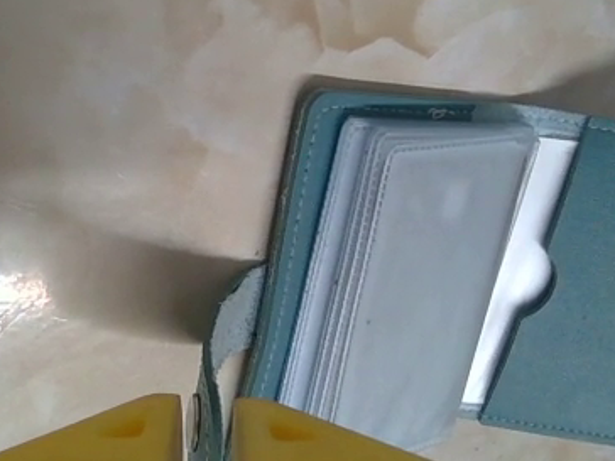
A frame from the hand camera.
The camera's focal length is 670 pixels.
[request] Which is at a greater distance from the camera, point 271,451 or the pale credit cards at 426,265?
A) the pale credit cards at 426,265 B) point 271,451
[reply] A
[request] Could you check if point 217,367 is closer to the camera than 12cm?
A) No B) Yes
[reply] A
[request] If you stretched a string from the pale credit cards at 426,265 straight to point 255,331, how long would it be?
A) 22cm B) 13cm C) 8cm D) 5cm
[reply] D
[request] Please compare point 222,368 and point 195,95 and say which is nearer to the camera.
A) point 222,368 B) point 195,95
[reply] B
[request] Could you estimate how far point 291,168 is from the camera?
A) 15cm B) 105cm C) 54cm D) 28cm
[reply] A
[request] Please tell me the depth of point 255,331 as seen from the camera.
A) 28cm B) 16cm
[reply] B
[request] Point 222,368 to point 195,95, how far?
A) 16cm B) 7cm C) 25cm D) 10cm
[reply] B
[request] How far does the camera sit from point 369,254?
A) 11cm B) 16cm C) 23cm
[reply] B
